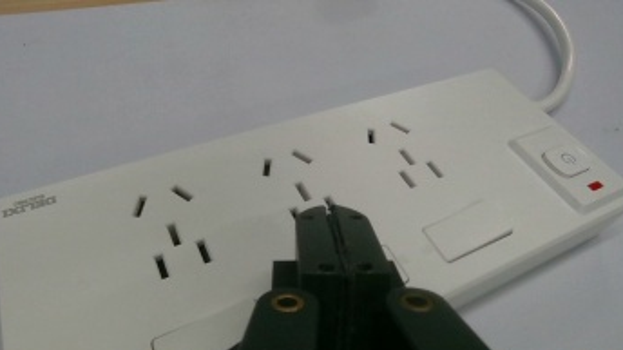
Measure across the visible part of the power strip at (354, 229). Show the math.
Actual span ≈ 21.0 cm
Endpoints: (2, 327), (599, 161)
Apparent span = √((599 - 2)² + (327 - 161)²) = 620 px
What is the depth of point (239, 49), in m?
0.219
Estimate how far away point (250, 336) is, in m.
0.064
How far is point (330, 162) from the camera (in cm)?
14.3
